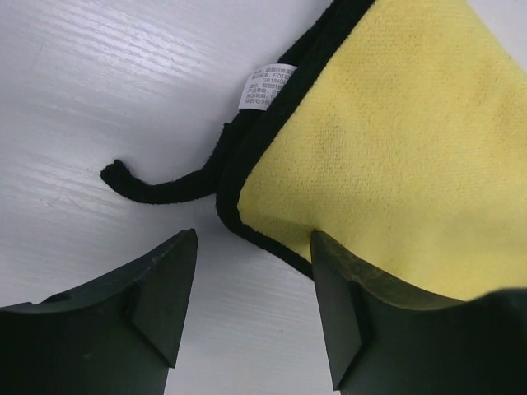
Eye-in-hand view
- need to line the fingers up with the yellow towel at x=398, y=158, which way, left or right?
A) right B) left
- A
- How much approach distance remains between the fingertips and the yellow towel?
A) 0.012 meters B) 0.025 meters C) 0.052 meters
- B
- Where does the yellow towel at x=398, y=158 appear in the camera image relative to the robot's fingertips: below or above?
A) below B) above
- B
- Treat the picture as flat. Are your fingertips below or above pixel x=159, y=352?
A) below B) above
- B
